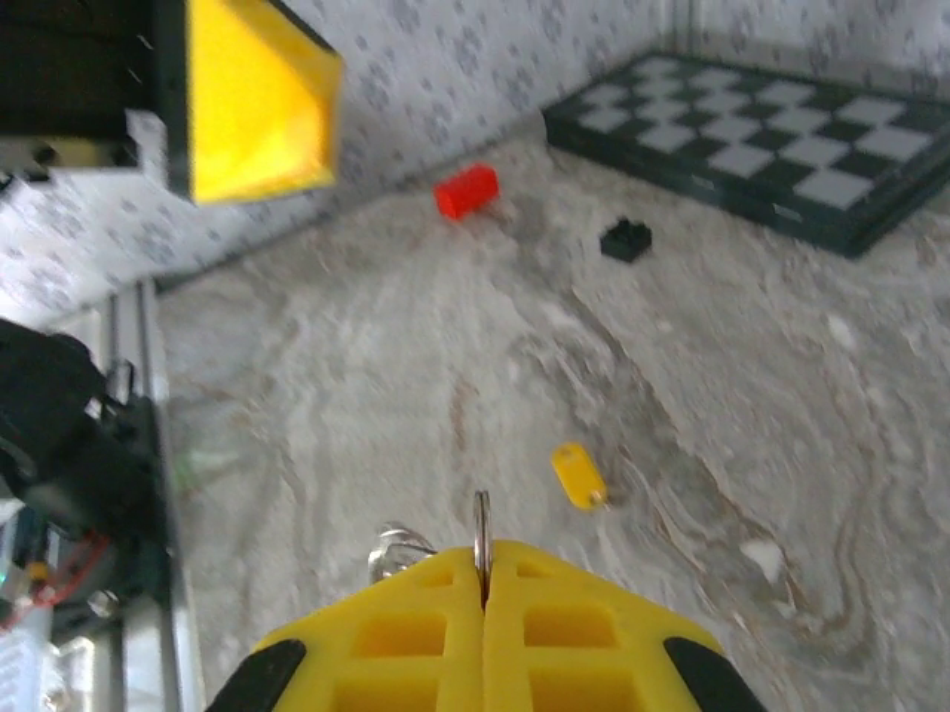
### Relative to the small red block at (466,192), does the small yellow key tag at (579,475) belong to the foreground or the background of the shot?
the foreground

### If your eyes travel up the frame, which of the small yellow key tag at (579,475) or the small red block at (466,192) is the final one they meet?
the small red block

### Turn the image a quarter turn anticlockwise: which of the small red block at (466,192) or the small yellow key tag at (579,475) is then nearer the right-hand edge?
the small yellow key tag

